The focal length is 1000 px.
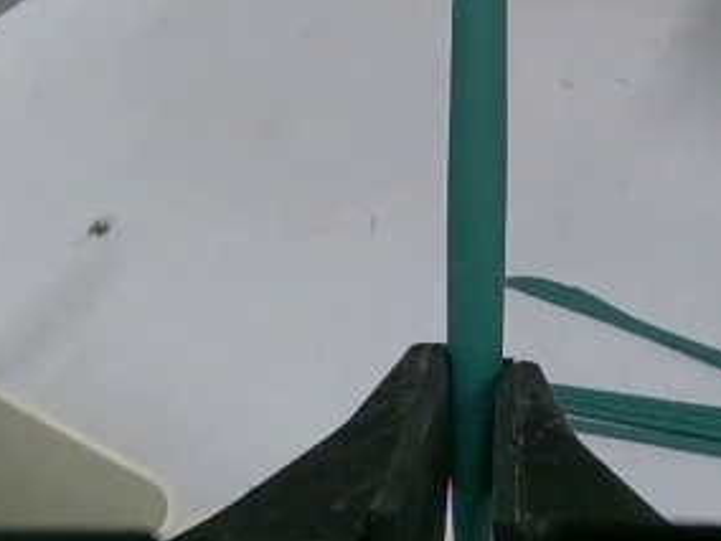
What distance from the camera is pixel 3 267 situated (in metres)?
0.478

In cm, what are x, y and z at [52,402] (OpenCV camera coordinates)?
(-12.5, 5.4, 43.3)

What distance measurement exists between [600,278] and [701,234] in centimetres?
7.0

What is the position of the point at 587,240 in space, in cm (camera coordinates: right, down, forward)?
(11.9, -1.6, 51.0)

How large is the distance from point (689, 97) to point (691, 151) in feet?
0.160

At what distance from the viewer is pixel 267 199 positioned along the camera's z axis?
1.690 ft

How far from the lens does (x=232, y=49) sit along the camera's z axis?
0.588m

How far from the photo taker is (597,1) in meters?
0.646

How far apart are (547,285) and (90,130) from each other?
248mm

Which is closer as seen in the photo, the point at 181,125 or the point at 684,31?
the point at 181,125

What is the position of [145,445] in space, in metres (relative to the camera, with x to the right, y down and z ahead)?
(-0.085, 0.071, 0.423)

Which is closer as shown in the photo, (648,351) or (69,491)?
(69,491)

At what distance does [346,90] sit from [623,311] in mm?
204

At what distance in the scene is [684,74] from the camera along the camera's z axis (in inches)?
23.75

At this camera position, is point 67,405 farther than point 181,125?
No

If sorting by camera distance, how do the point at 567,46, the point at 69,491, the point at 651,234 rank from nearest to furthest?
1. the point at 69,491
2. the point at 651,234
3. the point at 567,46

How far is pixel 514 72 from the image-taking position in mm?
593

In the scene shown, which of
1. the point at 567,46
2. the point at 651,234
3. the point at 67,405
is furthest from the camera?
the point at 567,46

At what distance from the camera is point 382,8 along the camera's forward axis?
2.048 ft

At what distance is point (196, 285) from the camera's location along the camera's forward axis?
47.7 cm

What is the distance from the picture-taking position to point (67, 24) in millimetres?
592

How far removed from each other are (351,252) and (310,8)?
195mm

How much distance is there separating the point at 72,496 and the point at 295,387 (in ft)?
0.695
